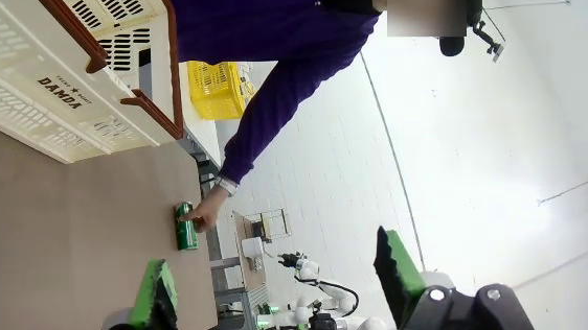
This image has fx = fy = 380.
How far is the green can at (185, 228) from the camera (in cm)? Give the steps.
Real span ≈ 13.6 cm
Opposite edges: (183, 203), (188, 249)
Span in the image = √((188 − 183)² + (249 − 203)²) = 46 px
Distance from the camera = focal length × real span ÷ span in the image = 380 × 13.6 ÷ 46 = 112.3 cm
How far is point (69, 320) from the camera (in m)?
0.465
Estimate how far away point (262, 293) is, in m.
2.976
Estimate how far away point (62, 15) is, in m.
0.266
